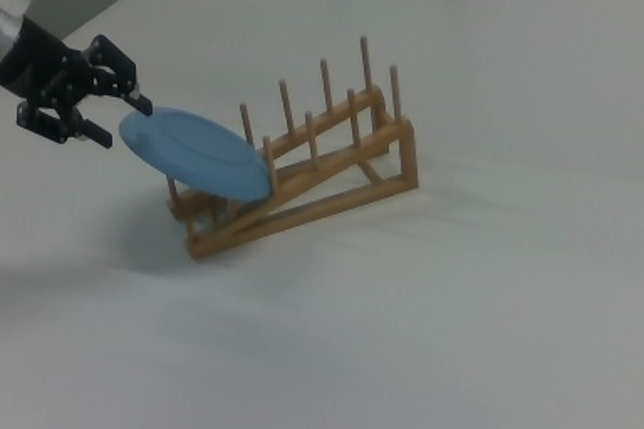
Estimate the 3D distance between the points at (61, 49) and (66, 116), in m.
0.084
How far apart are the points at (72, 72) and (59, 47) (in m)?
0.031
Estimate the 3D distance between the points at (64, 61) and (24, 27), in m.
0.052
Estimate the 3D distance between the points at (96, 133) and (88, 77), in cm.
8.8
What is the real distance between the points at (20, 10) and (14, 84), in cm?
7.7
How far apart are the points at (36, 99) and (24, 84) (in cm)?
5.2
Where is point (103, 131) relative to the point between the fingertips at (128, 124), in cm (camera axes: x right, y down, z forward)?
-3.1, 0.7, 1.0
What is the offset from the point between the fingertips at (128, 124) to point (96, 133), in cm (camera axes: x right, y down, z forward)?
-3.6, 1.0, -0.2
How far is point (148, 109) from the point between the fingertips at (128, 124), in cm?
3.8
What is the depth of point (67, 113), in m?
1.103
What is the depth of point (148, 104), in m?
1.124
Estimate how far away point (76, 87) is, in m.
1.076
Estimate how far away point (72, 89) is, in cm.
107.7
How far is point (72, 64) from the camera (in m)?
1.063
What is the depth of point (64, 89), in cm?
108.5
